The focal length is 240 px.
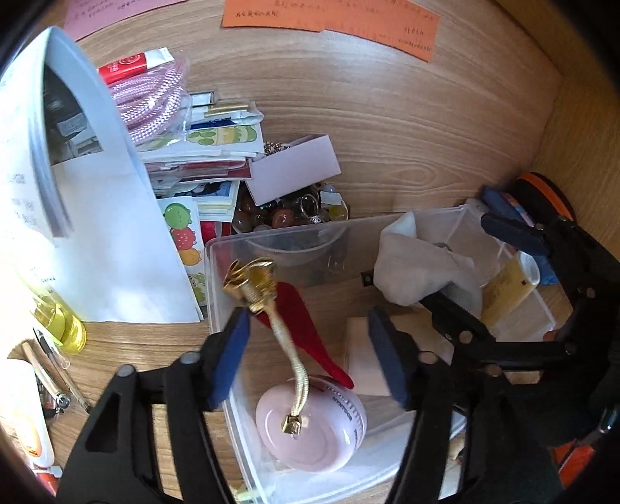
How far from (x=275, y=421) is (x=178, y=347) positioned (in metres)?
0.109

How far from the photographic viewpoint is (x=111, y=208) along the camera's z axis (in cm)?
9.3

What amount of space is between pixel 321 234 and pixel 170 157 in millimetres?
117

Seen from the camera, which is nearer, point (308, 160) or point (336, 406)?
point (336, 406)

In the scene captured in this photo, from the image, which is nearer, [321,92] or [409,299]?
[409,299]

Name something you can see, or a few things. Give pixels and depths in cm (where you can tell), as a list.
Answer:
- pink round jar (310, 427): 9.5 cm
- clear plastic box (295, 229)
- bagged pink cord (155, 101)
- bent white sheet (97, 233)

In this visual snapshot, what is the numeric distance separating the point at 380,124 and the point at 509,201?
26.2 centimetres

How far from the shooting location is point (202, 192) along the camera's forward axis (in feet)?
0.458

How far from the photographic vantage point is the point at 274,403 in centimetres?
10.6

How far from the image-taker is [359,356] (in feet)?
0.411

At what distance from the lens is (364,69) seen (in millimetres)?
177

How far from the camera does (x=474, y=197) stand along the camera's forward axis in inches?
13.28

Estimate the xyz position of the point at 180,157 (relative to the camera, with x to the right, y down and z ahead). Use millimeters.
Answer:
(-68, -49, 105)

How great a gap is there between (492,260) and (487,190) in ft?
0.668

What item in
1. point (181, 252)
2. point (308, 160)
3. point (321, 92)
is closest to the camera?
point (181, 252)

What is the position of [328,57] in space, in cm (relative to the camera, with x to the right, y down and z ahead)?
(1.7, -17.6, 16.5)

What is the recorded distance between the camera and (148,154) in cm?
10.0

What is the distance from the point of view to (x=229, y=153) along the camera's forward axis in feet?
0.379
